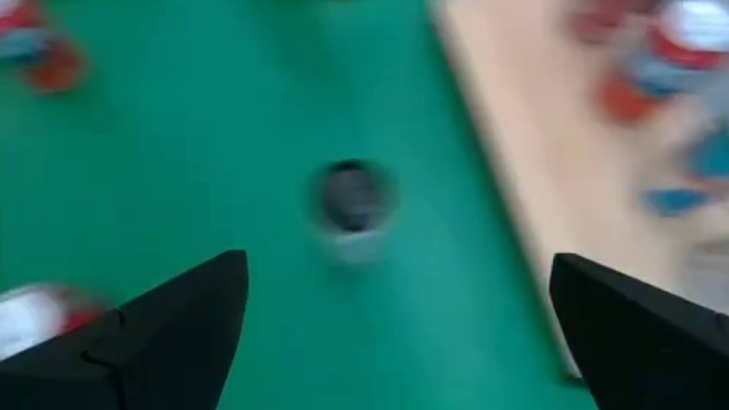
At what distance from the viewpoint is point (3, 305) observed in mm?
331

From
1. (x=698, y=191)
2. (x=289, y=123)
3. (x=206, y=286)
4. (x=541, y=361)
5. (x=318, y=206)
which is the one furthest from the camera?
(x=289, y=123)

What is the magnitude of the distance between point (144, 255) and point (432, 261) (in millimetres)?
281

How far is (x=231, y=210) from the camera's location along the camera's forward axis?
0.481m

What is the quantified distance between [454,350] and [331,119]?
10.36 inches

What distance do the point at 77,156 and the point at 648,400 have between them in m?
0.544

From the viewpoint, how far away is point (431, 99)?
526mm

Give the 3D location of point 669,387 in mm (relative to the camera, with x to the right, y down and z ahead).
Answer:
(46, 27, 74)

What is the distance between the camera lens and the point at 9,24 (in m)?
0.409

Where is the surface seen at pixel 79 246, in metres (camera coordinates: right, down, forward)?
(-0.280, 0.041, 0.465)

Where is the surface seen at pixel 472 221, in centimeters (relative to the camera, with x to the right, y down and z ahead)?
(10.9, 1.6, 48.8)

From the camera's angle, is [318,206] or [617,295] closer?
[617,295]

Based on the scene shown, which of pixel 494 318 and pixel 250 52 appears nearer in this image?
pixel 494 318

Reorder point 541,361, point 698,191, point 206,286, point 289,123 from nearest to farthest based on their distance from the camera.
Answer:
point 206,286 < point 698,191 < point 541,361 < point 289,123

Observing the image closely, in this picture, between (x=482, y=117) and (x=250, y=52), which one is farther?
(x=250, y=52)

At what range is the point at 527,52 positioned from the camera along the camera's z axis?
1.603ft

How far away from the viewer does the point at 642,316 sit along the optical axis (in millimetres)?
78

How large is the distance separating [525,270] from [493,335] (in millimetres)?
72

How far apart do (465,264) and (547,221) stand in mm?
88

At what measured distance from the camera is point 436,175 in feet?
1.644

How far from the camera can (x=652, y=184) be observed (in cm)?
45.0

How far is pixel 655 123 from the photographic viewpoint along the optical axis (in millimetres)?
469

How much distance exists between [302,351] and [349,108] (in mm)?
253
